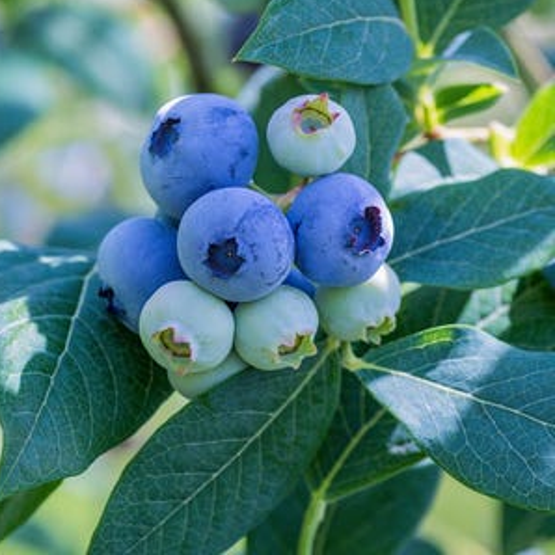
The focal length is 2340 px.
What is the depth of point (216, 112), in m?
0.299
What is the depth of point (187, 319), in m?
0.290
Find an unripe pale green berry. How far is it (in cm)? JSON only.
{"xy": [311, 135], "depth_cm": 29.7}
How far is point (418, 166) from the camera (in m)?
0.340
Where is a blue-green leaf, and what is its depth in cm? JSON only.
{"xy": [53, 362], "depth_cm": 30.2}
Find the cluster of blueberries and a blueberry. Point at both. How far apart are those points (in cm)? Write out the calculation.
Cluster of blueberries: at (246, 243), depth ≈ 28.5 cm
Blueberry: at (198, 149), depth ≈ 29.7 cm
Offset across the image ≈ 1.3 cm
Depth offset = 29.7 - 28.5 = 1.2 cm
Distance = √(offset across the image² + depth offset²) = √(1.3² + 1.2²) = 1.8 cm
